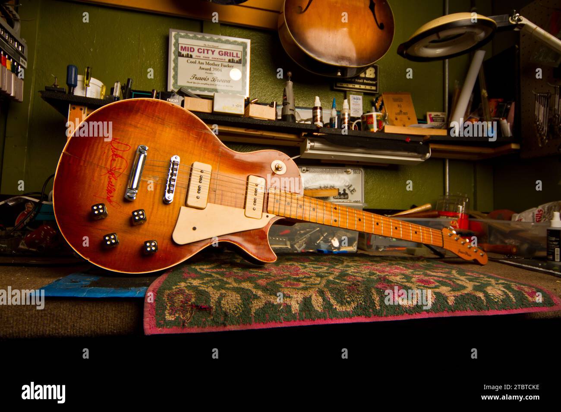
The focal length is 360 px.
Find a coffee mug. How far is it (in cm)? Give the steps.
Location: (370, 121)
Opposite edges: (351, 125), (383, 119)
Span in the image = √((383 - 351)² + (125 - 119)²) = 33 px
Real span ≈ 10.4 cm
Distance from the camera = focal length · real span / span in the image = 360 · 10.4 / 33 = 113.5 cm
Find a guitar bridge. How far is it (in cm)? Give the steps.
Location: (171, 179)
Opposite edges: (167, 203), (175, 154)
Span in the image = √((175 - 167)² + (203 - 154)²) = 50 px
Real span ≈ 9.7 cm
Distance from the camera = focal length · real span / span in the image = 360 · 9.7 / 50 = 69.8 cm
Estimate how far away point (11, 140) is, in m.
1.05
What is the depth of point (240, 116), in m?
1.02
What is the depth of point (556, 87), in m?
1.11
